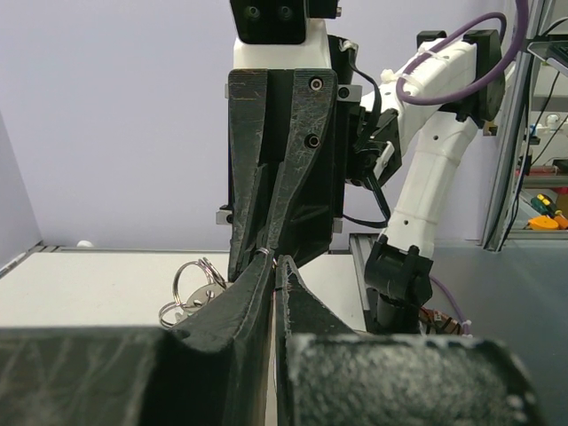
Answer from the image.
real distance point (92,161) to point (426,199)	69.8 centimeters
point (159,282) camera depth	73.3 centimeters
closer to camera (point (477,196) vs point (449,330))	point (449,330)
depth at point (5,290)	72.5 centimeters
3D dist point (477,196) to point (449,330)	34.3 centimeters
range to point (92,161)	83.9 centimeters
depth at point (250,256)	16.8 centimeters
